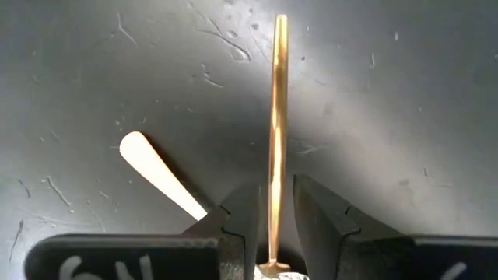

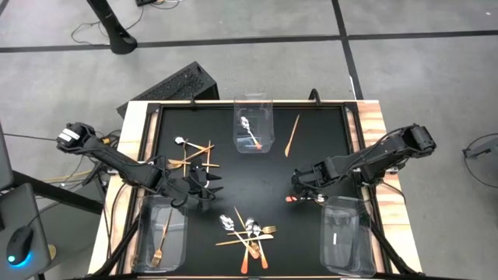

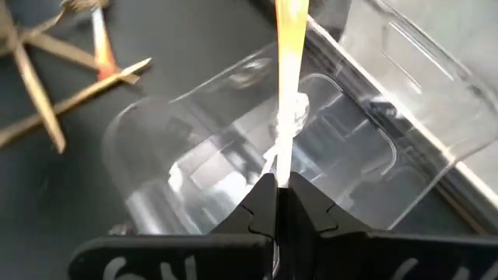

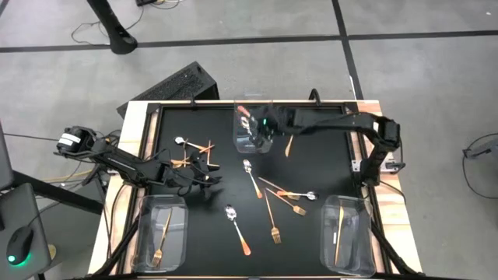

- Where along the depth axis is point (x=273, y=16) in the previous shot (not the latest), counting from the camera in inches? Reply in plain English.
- Depth: 14 inches.
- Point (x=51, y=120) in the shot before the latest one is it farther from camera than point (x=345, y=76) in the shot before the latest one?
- no
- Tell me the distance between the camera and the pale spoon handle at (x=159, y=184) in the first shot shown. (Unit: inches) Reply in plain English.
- It's about 6 inches away.
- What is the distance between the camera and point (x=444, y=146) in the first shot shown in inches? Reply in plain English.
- It's about 6 inches away.
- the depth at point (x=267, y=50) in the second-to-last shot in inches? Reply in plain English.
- Somewhere near 13 inches.
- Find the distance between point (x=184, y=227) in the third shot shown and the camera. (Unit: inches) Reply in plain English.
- 10 inches.
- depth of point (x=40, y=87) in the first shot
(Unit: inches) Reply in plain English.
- It's roughly 6 inches from the lens.
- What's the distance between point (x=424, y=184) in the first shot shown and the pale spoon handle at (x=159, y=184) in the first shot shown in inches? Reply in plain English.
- That's roughly 7 inches.
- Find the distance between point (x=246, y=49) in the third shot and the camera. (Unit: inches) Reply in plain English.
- Its depth is about 13 inches.
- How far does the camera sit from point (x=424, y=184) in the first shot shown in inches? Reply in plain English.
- Approximately 6 inches.
